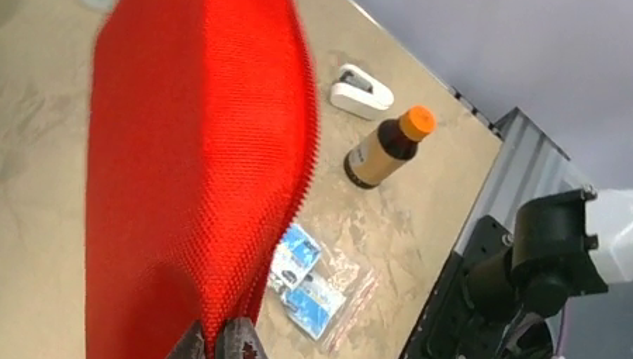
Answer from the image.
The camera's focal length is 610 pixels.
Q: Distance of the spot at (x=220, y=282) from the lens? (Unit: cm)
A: 13.4 cm.
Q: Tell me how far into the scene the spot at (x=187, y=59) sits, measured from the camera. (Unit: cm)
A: 15.8 cm.
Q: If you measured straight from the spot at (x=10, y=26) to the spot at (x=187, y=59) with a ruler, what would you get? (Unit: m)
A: 0.423 m.
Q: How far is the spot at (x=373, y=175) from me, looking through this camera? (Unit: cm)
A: 60.5 cm.
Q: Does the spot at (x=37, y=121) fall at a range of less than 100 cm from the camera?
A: Yes.
